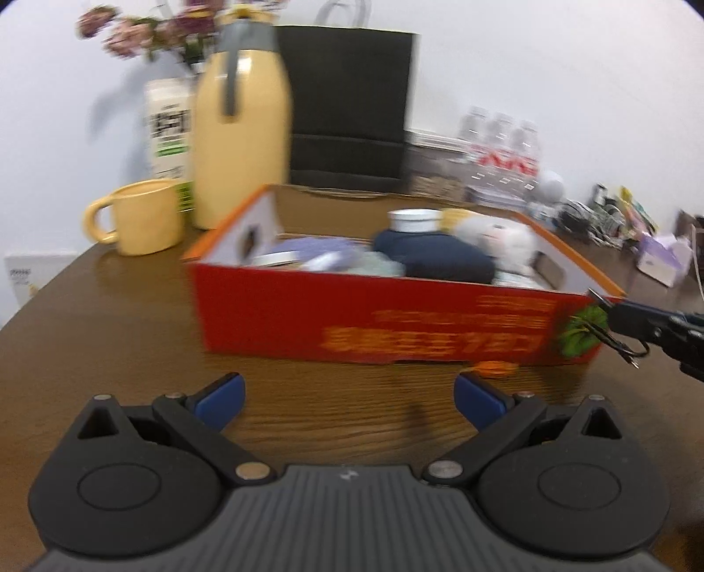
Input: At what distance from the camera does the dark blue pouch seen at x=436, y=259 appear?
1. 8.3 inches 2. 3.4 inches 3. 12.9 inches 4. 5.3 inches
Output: 1
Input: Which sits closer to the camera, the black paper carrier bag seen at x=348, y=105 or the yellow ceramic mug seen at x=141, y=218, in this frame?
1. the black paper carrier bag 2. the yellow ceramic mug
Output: 2
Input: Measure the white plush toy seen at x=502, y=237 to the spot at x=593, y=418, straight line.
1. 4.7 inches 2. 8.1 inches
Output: 2
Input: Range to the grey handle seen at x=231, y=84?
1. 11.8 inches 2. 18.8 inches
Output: 1
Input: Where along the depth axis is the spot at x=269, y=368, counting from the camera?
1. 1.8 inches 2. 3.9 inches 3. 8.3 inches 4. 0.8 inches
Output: 3
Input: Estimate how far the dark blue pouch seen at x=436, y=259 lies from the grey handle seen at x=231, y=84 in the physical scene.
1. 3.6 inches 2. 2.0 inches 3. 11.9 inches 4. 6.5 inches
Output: 3
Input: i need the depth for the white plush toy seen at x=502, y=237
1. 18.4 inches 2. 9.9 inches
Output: 2
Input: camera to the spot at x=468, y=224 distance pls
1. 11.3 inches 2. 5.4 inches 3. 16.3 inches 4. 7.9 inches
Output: 1
